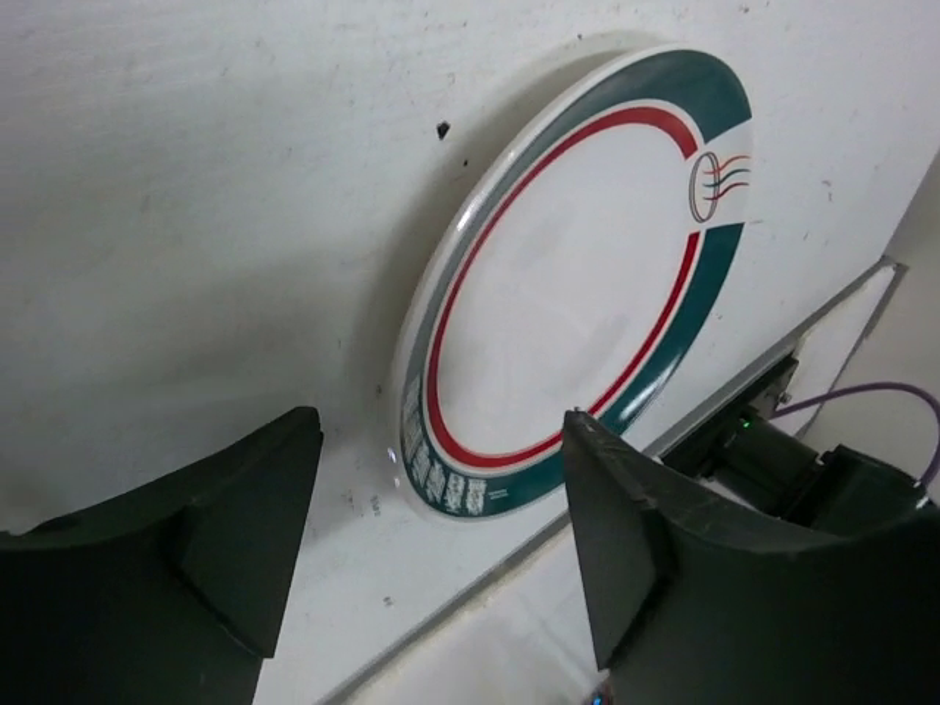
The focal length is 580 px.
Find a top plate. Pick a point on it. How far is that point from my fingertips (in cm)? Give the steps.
Where the fingertips would meet: pixel (438, 423), depth: about 14.9 cm
Top plate: pixel (566, 294), depth: about 21.0 cm
Forward = object depth - fingertip depth = 21.0 - 14.9 = 6.1 cm
Right of the fingertips: about 4.4 cm
Down from the fingertips: about -4.0 cm
Distance = sqrt(forward^2 + right^2 + down^2) = sqrt(6.1^2 + 4.4^2 + (-4.0)^2) = 8.5 cm
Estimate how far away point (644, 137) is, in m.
0.187
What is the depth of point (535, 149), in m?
0.150
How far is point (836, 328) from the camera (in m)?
0.536
